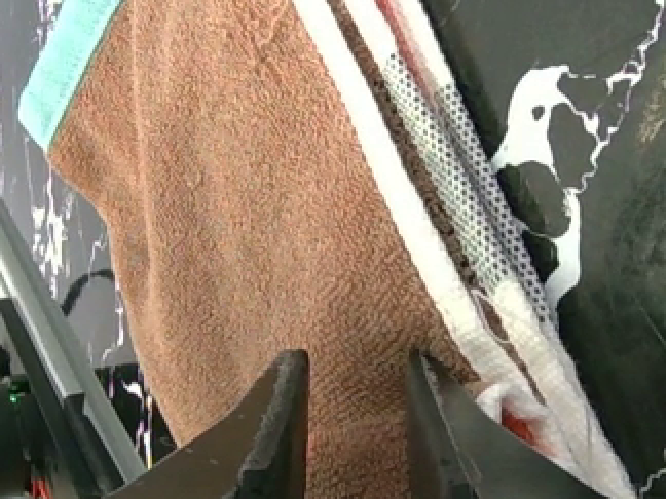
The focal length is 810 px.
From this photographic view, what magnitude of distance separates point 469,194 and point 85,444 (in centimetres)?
29.0

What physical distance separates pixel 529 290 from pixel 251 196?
0.074 metres

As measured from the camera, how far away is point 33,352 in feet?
1.433

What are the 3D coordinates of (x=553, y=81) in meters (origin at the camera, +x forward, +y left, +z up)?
(0.126, -0.035, 0.026)

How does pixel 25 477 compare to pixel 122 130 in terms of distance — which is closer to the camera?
pixel 122 130

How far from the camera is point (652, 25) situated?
0.110 m

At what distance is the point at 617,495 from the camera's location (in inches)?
4.62

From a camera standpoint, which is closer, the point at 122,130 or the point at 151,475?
the point at 151,475

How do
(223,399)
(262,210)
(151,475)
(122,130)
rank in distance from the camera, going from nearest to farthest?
(151,475) → (262,210) → (223,399) → (122,130)

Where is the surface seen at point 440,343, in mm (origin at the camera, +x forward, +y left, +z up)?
(137, -19, -16)

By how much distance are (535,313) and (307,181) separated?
0.057 metres

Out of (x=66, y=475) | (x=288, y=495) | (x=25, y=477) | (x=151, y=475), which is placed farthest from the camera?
(x=25, y=477)

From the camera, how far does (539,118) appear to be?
0.422ft

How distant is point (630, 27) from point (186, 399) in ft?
0.490

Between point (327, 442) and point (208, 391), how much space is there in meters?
0.058

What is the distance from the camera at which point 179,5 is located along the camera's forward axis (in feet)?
0.655

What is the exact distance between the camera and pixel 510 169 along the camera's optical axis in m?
0.135

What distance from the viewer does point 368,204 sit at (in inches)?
5.83

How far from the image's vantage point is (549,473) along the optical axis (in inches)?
3.49

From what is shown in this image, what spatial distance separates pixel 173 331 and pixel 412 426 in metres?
0.101

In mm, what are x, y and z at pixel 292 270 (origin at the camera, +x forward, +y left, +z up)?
(170, 8, -4)

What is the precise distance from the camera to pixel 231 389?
0.199m

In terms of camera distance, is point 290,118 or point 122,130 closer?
point 290,118
